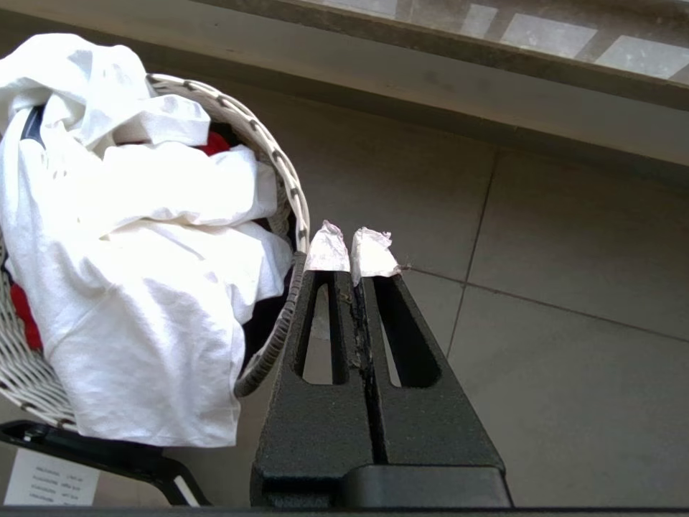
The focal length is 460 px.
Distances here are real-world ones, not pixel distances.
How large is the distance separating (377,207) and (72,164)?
0.499 meters

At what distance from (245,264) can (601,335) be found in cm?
62.0

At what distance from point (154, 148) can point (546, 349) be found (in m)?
0.654

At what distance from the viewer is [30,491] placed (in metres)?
0.506

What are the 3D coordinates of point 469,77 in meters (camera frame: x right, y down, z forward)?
(0.164, -0.241, 0.638)

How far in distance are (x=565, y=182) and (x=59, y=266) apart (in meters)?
0.742

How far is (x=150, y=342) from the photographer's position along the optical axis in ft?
1.246

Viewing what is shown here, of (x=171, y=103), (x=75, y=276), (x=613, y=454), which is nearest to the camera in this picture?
(x=75, y=276)

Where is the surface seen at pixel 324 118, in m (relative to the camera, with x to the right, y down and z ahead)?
(-0.035, -0.244, 0.817)

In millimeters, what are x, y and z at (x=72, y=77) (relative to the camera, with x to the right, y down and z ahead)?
(-253, -168, 417)

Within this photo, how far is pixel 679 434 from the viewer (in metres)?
0.763

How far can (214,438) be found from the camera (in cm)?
42.4

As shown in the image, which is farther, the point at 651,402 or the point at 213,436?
the point at 651,402

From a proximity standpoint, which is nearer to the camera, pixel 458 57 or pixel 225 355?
pixel 225 355

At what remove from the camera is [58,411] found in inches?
17.41

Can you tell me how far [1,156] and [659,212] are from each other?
2.957ft

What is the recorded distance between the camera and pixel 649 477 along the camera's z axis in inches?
29.78

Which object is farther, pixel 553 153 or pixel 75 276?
pixel 553 153

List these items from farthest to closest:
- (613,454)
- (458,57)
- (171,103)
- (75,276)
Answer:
(613,454), (458,57), (171,103), (75,276)

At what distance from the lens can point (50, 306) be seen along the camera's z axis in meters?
0.365

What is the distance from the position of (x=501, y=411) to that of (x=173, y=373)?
22.17 inches

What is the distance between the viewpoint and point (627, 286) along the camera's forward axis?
30.78 inches

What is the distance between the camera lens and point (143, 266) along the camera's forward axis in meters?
0.377
